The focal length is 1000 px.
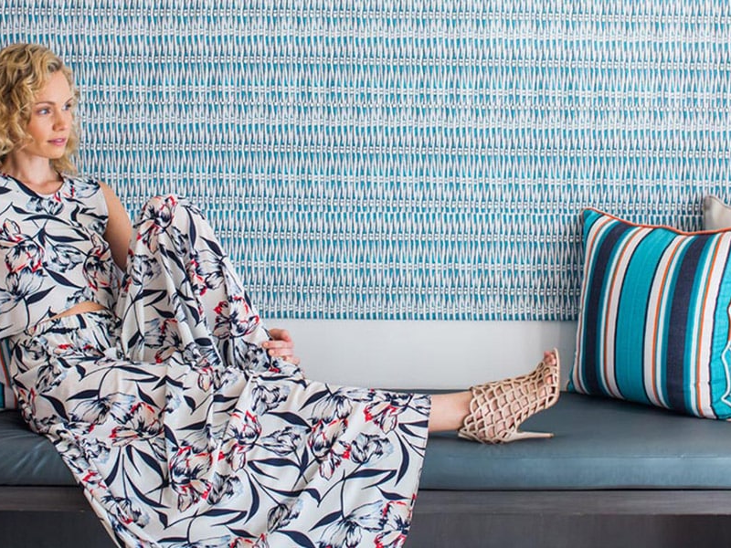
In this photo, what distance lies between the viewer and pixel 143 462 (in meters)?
2.04

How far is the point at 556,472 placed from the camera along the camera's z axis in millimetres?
2092

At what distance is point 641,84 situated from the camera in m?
2.64

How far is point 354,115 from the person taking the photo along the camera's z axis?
2.63 m

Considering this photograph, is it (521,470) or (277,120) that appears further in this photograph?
(277,120)

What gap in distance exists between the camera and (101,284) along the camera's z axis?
7.95 ft

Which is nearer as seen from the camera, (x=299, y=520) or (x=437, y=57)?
(x=299, y=520)

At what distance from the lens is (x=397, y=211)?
2666 mm

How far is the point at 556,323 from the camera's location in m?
2.71

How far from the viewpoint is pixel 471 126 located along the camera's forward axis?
8.68ft

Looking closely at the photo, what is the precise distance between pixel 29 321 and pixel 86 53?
29.8 inches

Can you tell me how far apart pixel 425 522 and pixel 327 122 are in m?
1.07

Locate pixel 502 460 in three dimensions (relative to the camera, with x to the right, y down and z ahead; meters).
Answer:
(0.28, 0.39, 2.09)

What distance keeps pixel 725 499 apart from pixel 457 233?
3.13 ft

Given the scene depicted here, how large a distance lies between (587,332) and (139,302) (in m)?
1.11

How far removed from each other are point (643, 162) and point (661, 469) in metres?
0.91

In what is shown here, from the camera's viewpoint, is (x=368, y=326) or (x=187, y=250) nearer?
(x=187, y=250)

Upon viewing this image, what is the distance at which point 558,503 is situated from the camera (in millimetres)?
2092

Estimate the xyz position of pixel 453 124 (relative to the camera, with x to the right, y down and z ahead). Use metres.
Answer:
(0.23, -0.39, 2.64)

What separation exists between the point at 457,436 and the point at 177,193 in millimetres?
1022

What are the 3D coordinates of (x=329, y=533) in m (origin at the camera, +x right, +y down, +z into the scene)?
(-0.07, 0.51, 1.97)
